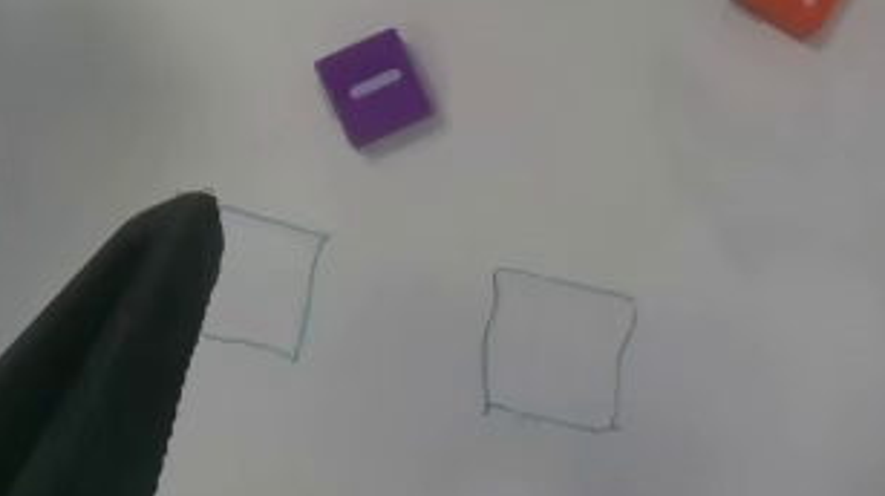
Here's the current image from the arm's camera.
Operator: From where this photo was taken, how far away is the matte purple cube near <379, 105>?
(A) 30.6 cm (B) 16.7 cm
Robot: A
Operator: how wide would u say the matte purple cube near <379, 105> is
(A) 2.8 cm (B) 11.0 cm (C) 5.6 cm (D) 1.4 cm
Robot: A
